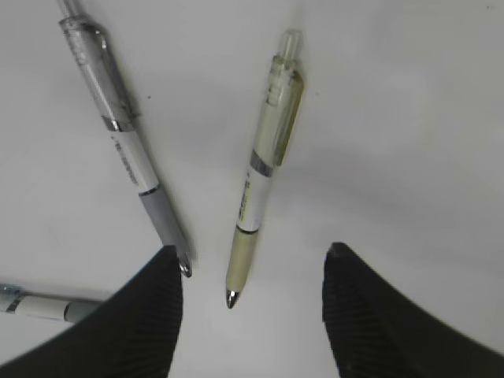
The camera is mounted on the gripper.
Would a rule saying the gripper must be to the right of the grey grip @ <158, 206>, in the camera's view, be satisfied?
Answer: yes
If your eyes travel up the frame, which of the grey grip @ <158, 206> or the grey pen @ <87, 37> is the final one they meet?
Answer: the grey pen
If you crop this photo from the top edge downward, is the grey pen @ <87, 37> the last of the two to be cut away, compared with the grey grip @ <158, 206>?
Answer: no
Starting from the centre of the picture, which direction leads toward the grey pen @ <87, 37>, left or right?
Answer: left
